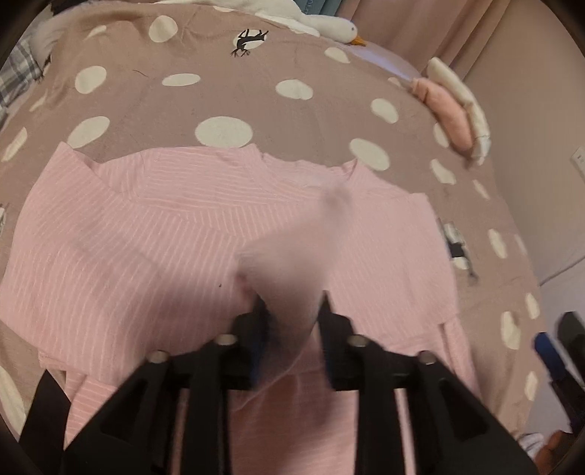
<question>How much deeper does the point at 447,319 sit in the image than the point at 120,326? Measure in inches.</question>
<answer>3.2 inches</answer>
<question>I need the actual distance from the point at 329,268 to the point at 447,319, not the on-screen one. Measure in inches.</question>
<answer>5.8 inches</answer>
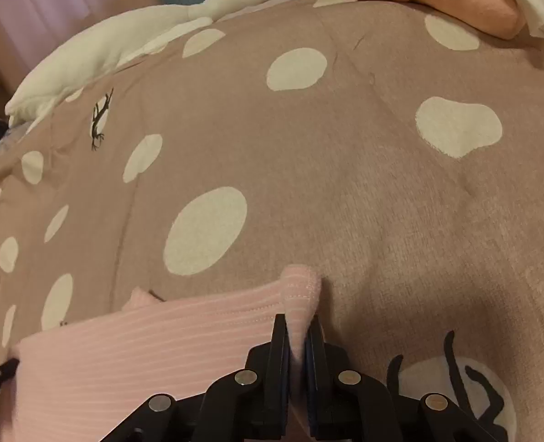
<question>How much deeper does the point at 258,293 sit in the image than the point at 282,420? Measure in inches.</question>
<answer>2.8 inches</answer>
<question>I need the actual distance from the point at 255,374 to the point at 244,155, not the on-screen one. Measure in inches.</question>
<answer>6.9 inches</answer>
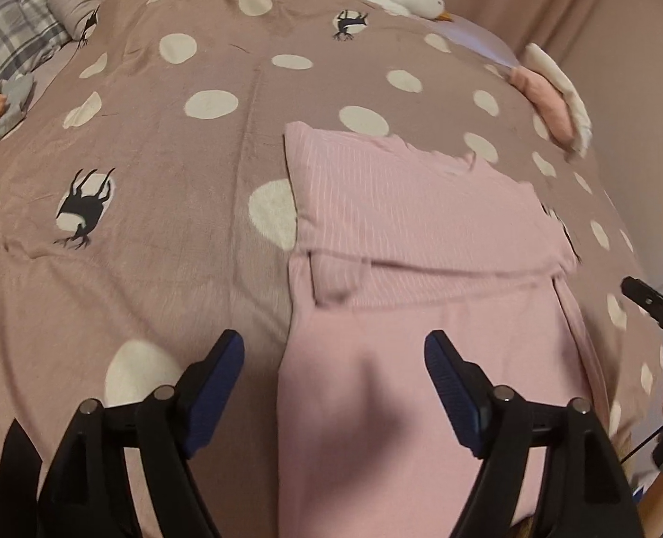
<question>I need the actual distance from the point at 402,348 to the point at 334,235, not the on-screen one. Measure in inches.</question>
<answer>3.7 inches</answer>
